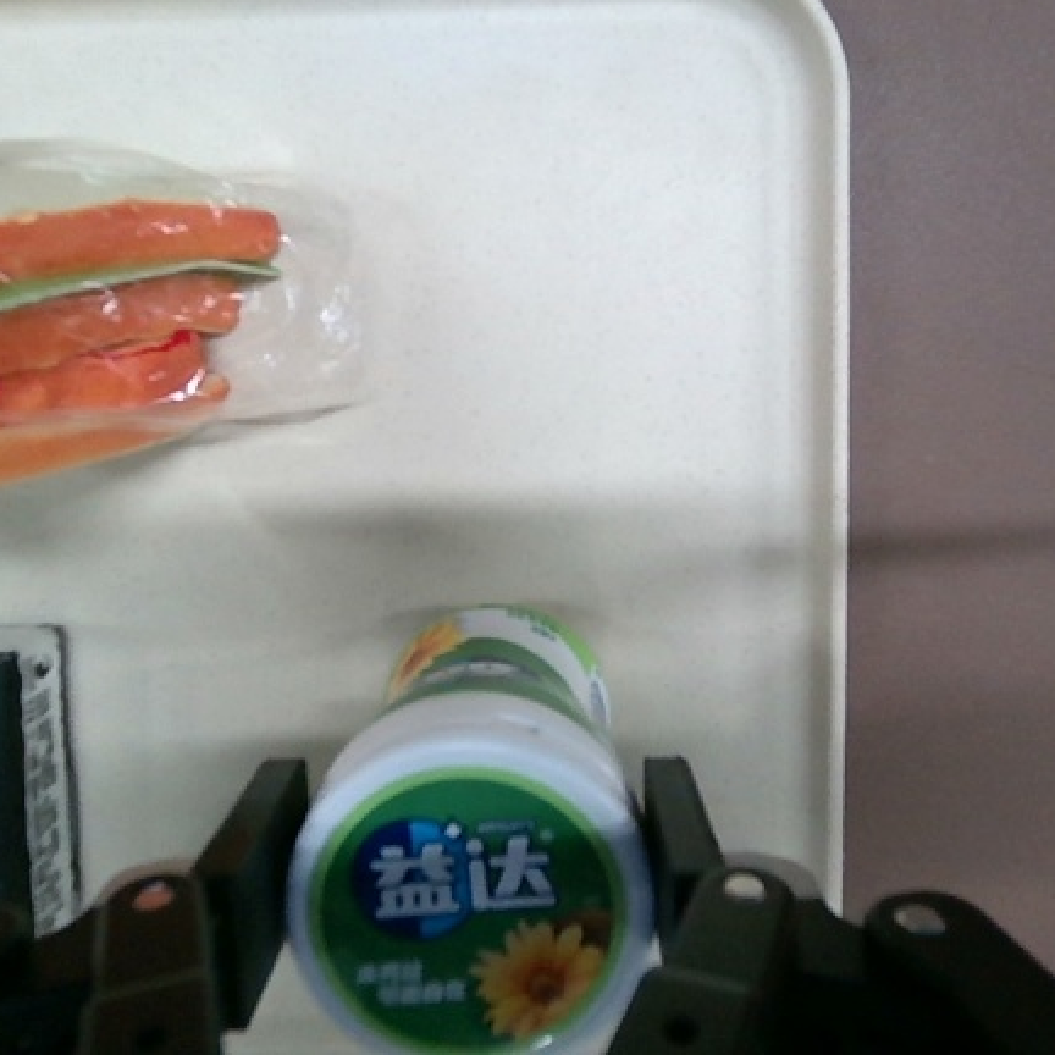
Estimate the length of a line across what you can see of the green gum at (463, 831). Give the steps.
Real size: about 4.8 cm
Edge pixels: (301, 831), (638, 831)
Size in the image = 638 - 301 = 337 px
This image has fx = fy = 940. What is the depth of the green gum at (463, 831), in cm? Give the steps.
Distance = focal length * real size / size in the image = 940 * 4.8 / 337 = 13.4 cm
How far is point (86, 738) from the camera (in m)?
0.229
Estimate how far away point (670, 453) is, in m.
0.219
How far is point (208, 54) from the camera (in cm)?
21.2
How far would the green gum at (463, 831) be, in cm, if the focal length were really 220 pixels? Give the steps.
Distance = focal length * real size / size in the image = 220 * 4.8 / 337 = 3.1 cm
